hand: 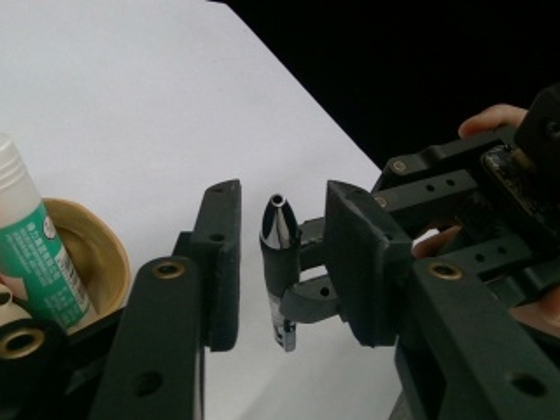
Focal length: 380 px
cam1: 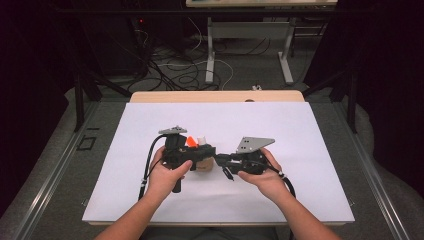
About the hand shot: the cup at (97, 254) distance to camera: 17 cm
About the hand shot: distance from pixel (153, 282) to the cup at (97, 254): 13 cm
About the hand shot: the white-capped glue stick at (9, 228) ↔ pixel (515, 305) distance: 18 cm
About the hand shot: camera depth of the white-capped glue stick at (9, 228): 13 cm
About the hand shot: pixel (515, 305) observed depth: 14 cm
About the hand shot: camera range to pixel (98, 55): 34 cm
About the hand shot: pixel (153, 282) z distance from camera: 6 cm
